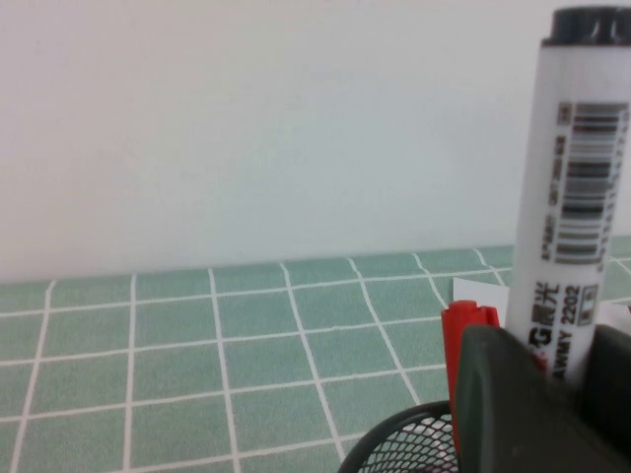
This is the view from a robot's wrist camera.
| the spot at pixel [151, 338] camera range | 353 millimetres |
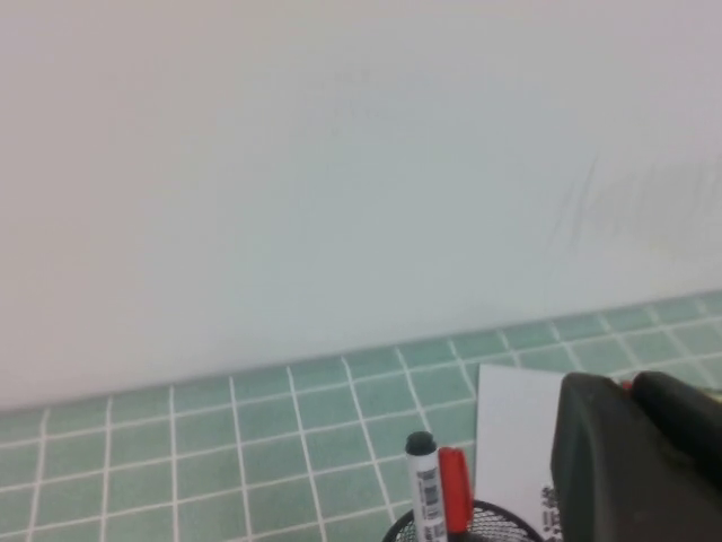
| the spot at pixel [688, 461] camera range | 84 millimetres |
